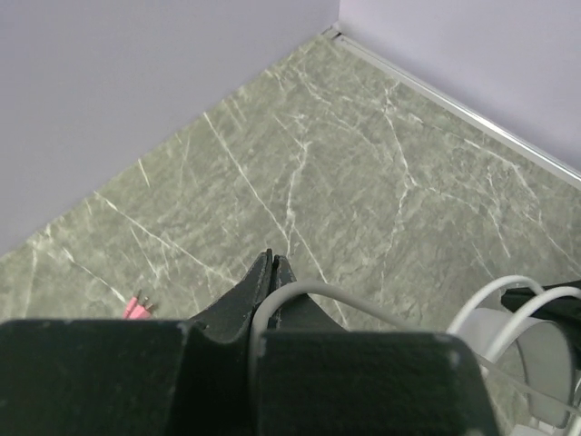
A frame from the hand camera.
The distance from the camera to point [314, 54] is 74.6 centimetres.
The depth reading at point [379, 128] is 65.3 centimetres.
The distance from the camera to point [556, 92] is 58.9 centimetres.
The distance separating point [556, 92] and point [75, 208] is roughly 82.6 centimetres.
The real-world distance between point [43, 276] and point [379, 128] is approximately 60.8 centimetres.
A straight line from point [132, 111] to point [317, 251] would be 36.7 centimetres long.
